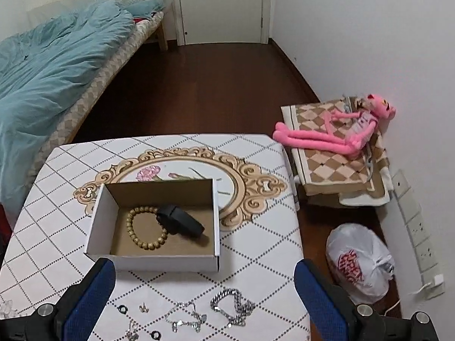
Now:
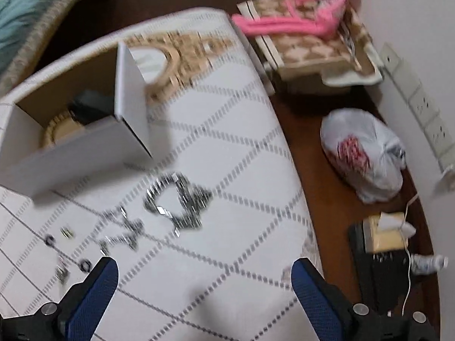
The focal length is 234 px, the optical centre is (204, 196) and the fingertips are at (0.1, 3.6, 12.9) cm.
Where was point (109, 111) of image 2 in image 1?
[195, 233]
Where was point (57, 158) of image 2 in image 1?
[149, 260]
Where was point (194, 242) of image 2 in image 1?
[239, 333]
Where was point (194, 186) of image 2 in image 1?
[245, 300]
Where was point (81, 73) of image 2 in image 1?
[173, 186]
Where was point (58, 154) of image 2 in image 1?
[152, 259]
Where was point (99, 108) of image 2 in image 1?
[188, 228]
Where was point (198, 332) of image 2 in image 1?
out of view
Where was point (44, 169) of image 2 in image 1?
[133, 262]
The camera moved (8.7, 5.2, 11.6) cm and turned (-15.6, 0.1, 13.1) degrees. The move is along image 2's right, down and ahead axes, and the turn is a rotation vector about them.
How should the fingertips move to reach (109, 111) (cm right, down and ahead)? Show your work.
In image 1: (195, 233)
Lens distortion: too large to triangulate
Depth ≈ 21.6 cm
Right of the camera ≈ -9.8 cm
Down from the camera ≈ -8.7 cm
Offset = (right, down, depth) − fingertips = (-9.8, -8.7, 21.6) − (0.1, 3.6, 12.9) = (-9.9, -12.3, 8.7) cm
If I closed now, would that point be between the fingertips? no
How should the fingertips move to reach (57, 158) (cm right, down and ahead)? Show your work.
In image 1: (149, 260)
Lens distortion: too large to triangulate
Depth ≈ 18.8 cm
Right of the camera ≈ -13.9 cm
Down from the camera ≈ -3.6 cm
Offset = (right, down, depth) − fingertips = (-13.9, -3.6, 18.8) − (0.1, 3.6, 12.9) = (-14.0, -7.2, 5.9) cm
If I closed now, would that point be between the fingertips? no
